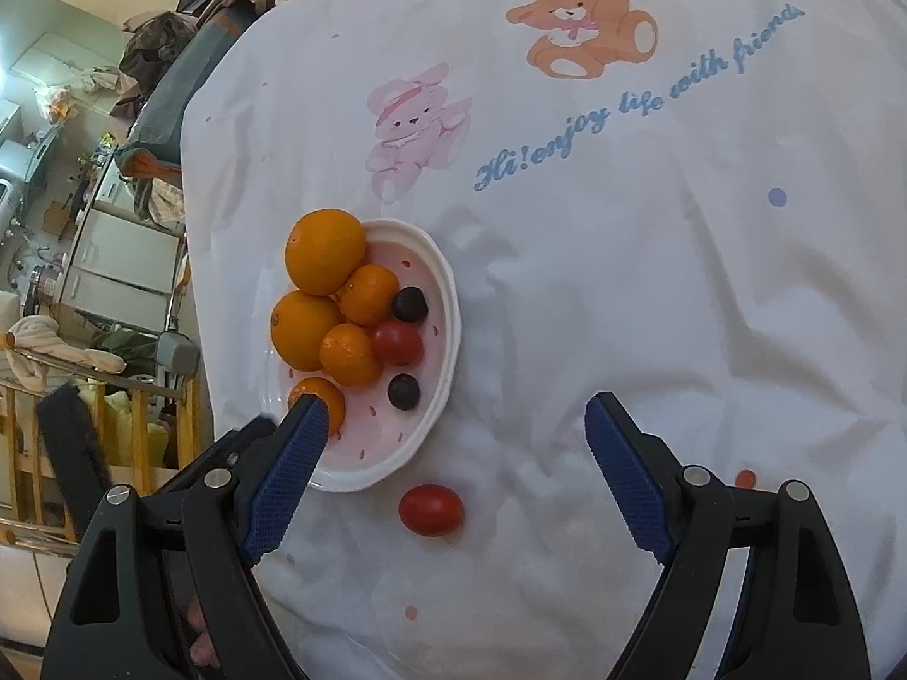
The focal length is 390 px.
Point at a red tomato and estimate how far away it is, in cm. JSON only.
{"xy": [398, 344], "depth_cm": 23.5}
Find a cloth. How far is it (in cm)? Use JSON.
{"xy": [661, 286], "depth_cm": 16.8}
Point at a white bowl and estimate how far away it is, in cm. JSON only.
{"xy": [449, 310], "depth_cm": 22.3}
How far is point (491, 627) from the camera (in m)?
0.15
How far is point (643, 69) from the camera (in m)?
0.20
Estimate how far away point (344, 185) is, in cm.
33.5
